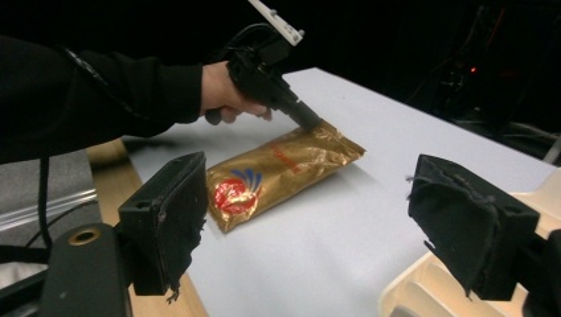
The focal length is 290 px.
So how far away from us is the spot at (155, 102) in this picture?
Its depth is about 0.339 m.

How far is the spot at (442, 111) from the spot at (123, 114)?
Approximately 1.788 m.

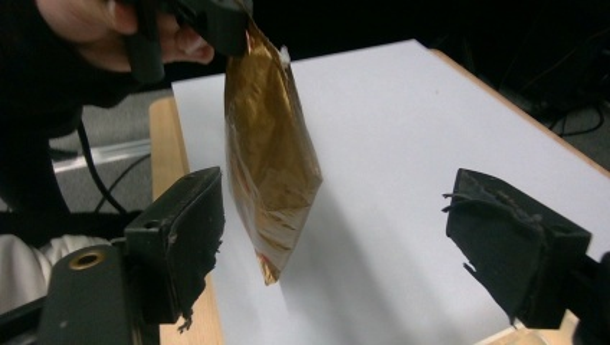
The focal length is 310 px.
So how far away from us is the spot at (432, 194) in this picture?
Its depth is about 0.378 m.

How far is the spot at (517, 45) from the spot at (492, 305)?
Approximately 1.523 m.

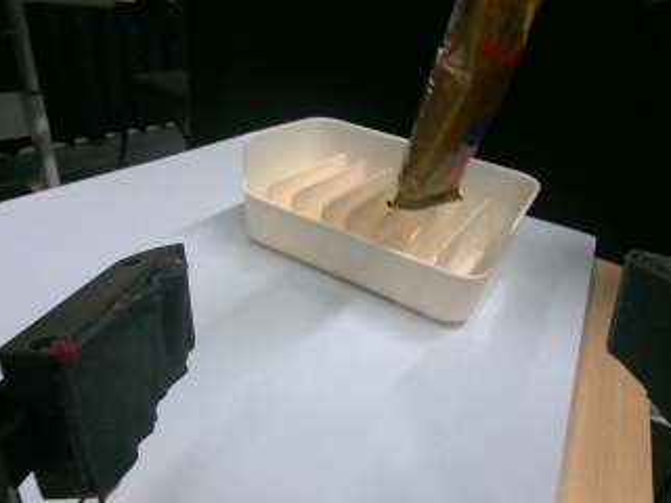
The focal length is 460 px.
So how far away from us is the spot at (384, 294) in this picture?
Its depth is about 0.359 m.

How far is the spot at (290, 367) from the spot at (384, 294)?
Approximately 0.106 m.

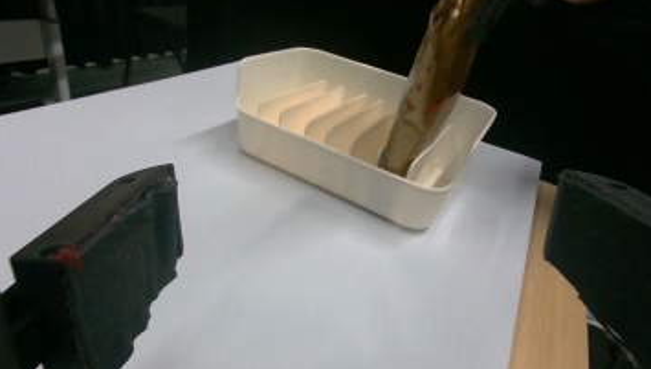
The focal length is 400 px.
So how far away from us is the spot at (219, 344) in this picture?
Its depth is about 0.226 m.

How far is the spot at (219, 344) from the spot at (120, 327)?
Approximately 0.168 m.

